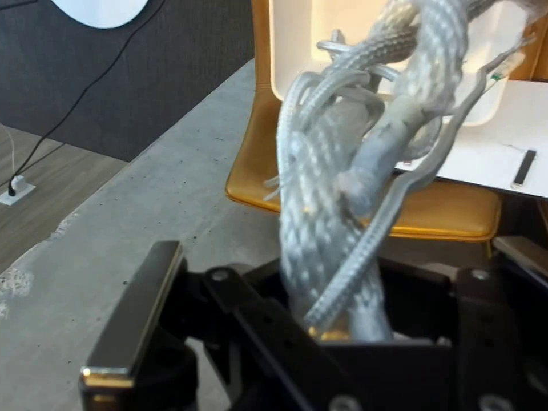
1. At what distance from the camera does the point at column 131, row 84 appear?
175.9 cm
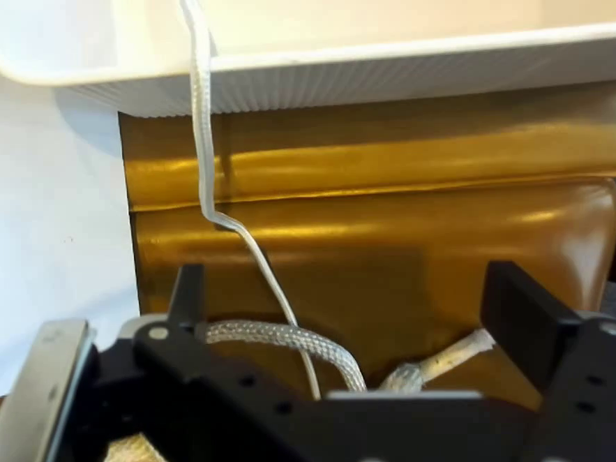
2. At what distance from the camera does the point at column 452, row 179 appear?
36.7 cm
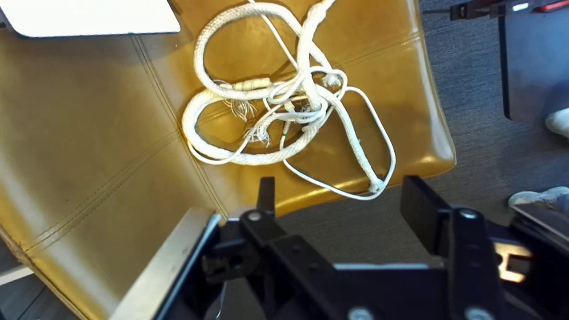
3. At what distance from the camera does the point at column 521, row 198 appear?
145.3 cm
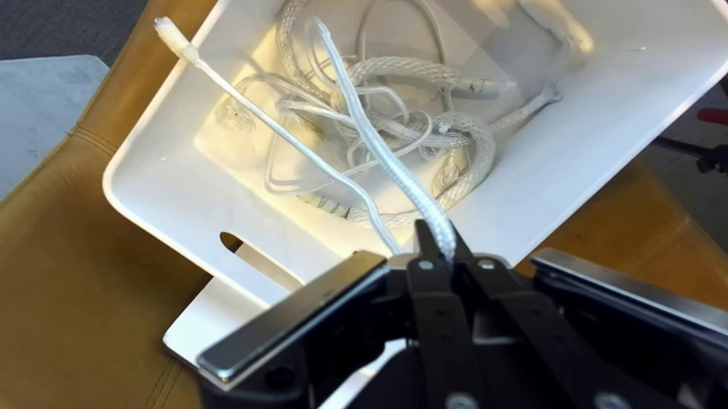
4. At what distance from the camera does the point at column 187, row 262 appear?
40.4 cm
